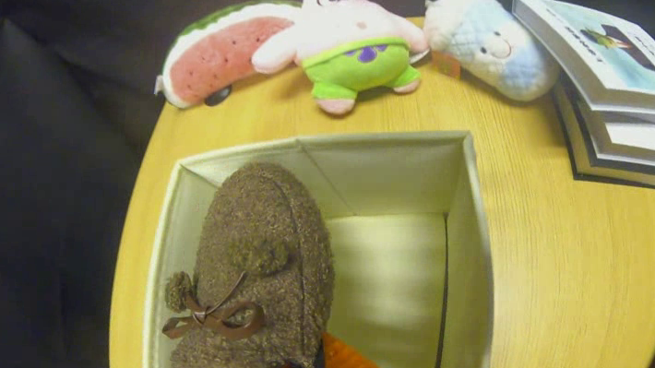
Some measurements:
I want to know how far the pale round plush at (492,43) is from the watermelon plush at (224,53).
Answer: 349 mm
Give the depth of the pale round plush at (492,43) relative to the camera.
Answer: 264 mm
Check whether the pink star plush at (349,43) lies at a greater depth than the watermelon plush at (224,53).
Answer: No
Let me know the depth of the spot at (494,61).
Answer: 273 mm
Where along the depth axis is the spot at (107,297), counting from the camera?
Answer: 663 mm
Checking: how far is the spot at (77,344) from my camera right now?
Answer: 498 mm
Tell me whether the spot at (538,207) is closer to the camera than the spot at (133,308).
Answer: Yes
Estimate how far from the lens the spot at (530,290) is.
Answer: 230 mm
